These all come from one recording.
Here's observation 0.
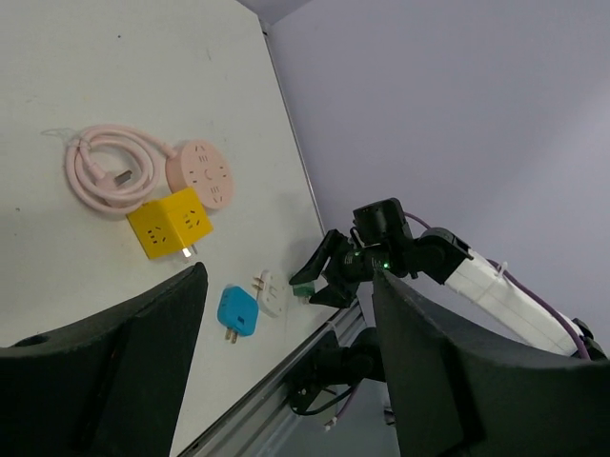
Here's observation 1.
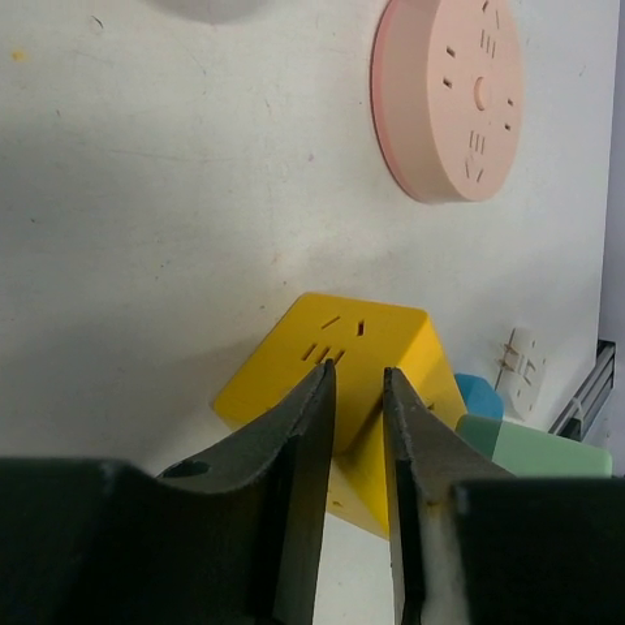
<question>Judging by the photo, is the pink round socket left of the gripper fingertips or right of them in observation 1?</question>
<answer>right</answer>
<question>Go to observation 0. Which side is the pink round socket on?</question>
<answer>left</answer>
